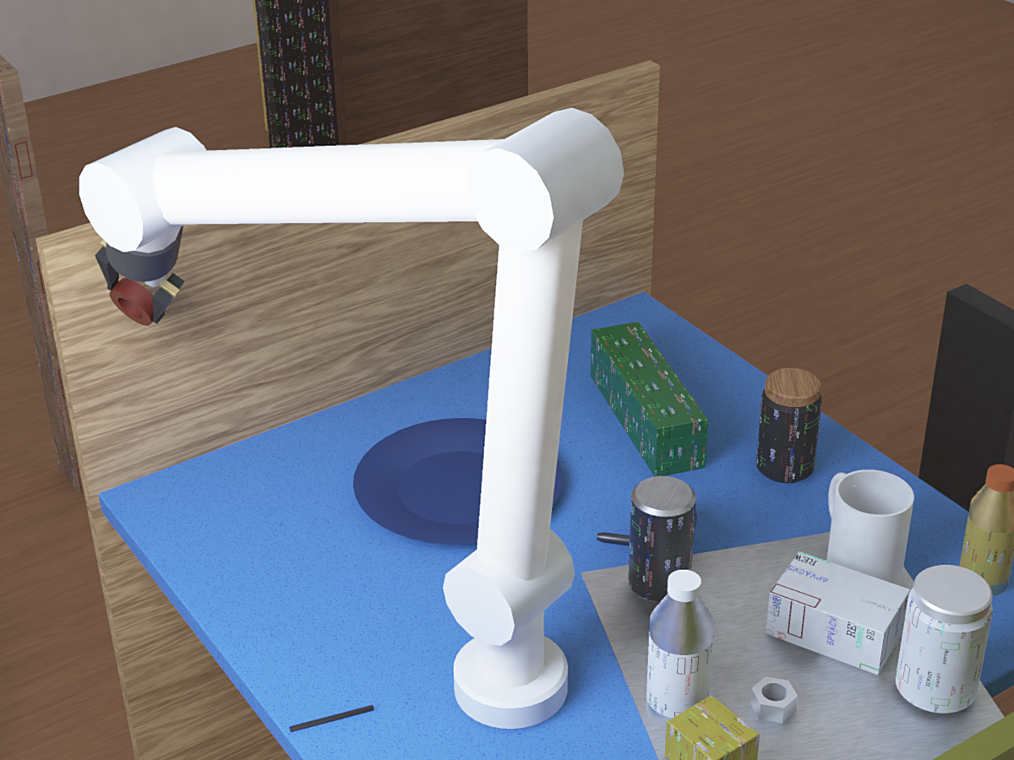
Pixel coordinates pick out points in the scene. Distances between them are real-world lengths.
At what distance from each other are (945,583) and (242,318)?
2.753ft

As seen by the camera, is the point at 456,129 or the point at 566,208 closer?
the point at 566,208

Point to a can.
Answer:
(660, 534)

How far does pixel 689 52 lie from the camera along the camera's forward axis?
16.442 ft

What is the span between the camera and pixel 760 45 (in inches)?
198.95

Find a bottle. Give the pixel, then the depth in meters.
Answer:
(678, 649), 1.545 meters

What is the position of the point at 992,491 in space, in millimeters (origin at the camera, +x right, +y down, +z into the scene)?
(493, 114, 1703)

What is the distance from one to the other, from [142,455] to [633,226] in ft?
2.343

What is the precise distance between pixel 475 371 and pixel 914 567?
618mm

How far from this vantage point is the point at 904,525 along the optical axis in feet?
5.636

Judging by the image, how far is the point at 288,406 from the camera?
2.027 metres

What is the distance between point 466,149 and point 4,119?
1.711 metres

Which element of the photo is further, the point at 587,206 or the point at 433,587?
the point at 433,587

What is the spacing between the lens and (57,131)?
4.608 metres

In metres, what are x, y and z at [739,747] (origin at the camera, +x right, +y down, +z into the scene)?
(0.211, 0.334, 1.522)

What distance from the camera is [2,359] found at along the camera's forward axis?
3.643 meters

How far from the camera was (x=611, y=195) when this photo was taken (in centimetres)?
132.2

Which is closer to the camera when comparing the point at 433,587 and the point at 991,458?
the point at 433,587

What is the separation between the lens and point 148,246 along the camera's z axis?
155.9 centimetres
